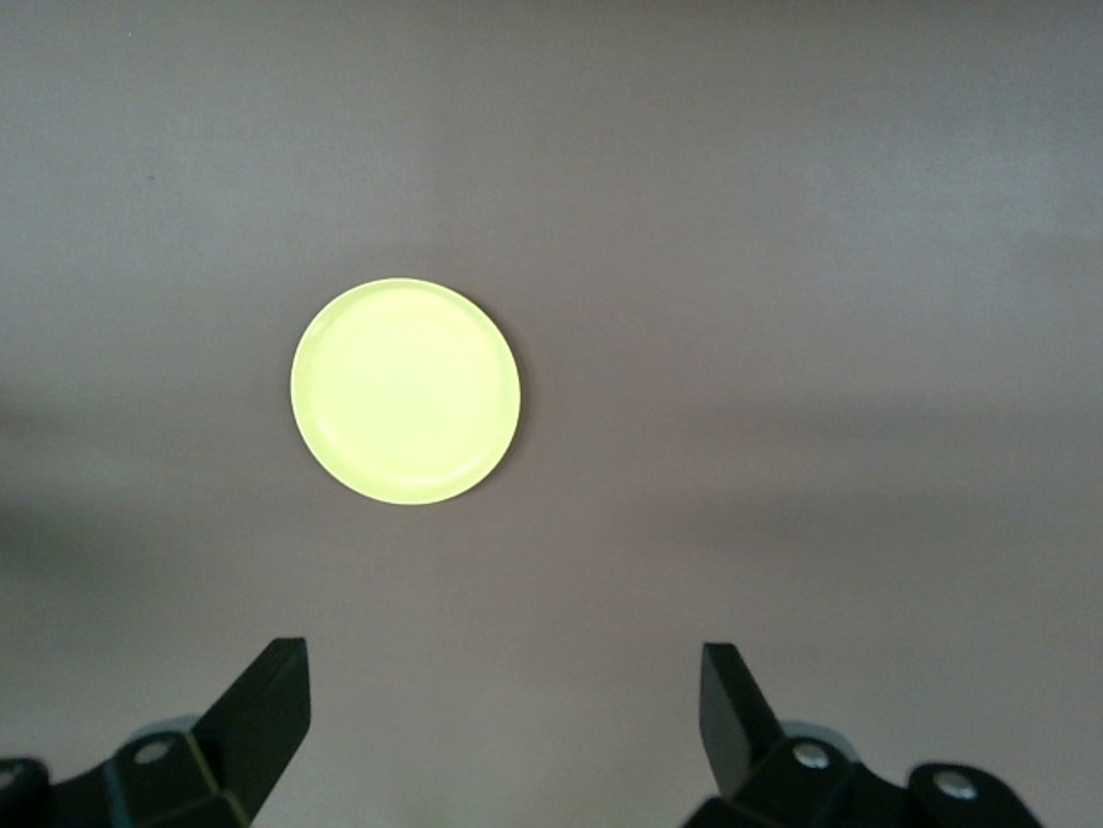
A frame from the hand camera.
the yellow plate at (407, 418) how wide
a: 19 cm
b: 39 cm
a: 19 cm
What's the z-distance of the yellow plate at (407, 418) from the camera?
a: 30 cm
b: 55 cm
b: 55 cm
